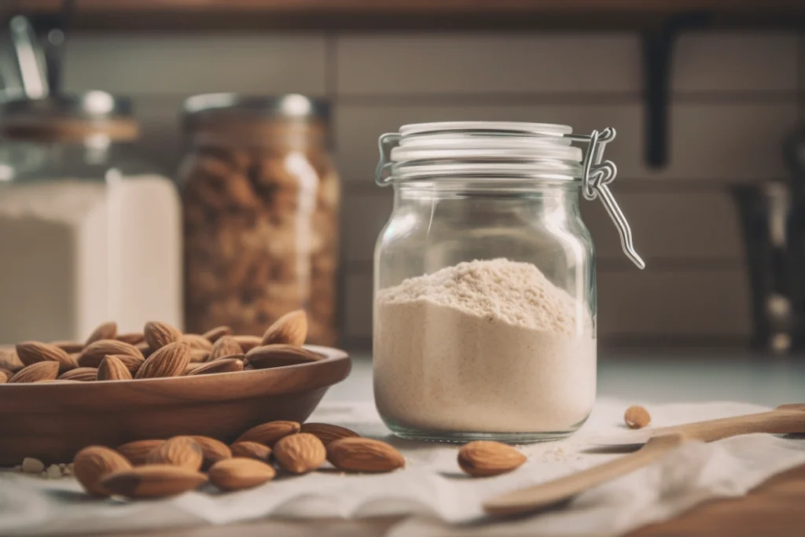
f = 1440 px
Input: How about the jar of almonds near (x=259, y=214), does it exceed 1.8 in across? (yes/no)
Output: Yes.
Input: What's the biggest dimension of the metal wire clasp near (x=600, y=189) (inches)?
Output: 1.8 in.
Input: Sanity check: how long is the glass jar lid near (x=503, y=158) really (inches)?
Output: 2.9 in.
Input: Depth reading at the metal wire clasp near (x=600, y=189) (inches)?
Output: 18.4 in.
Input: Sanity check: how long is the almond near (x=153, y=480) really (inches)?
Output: 1.0 in.
